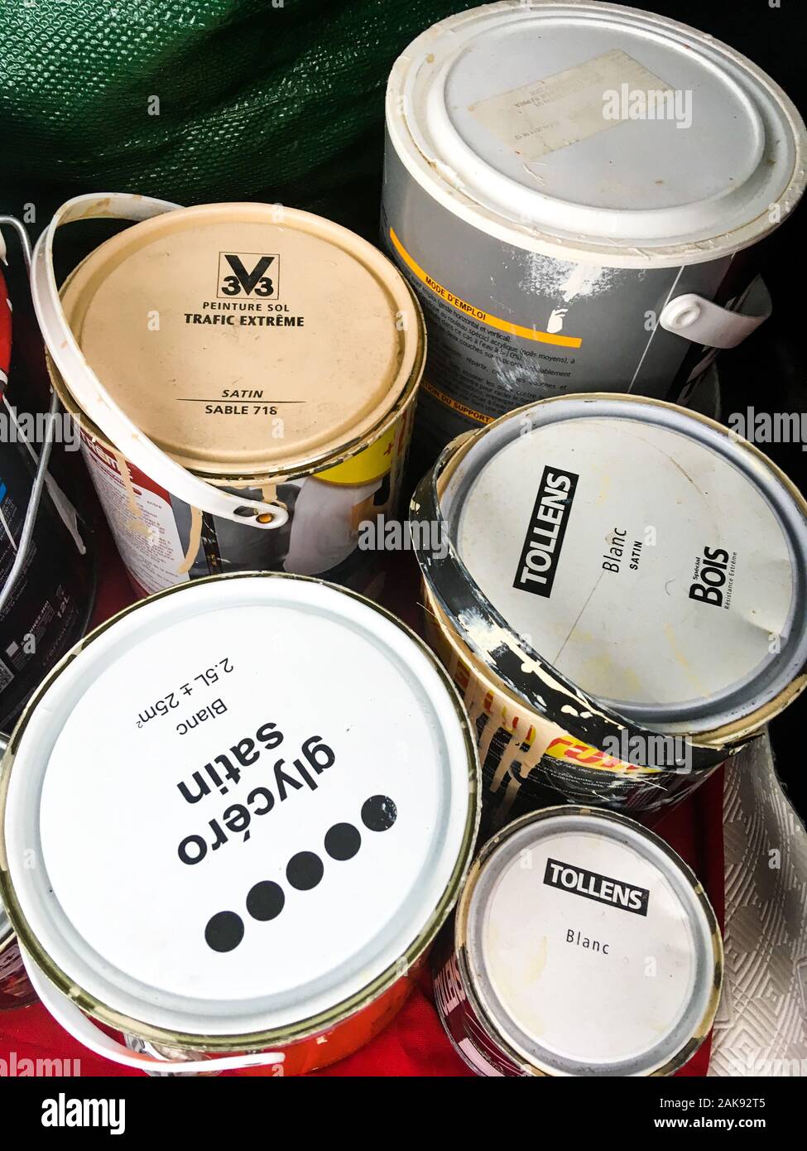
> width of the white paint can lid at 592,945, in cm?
10.1 cm
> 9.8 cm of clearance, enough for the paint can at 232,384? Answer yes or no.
no
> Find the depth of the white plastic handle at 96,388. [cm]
48.7 cm
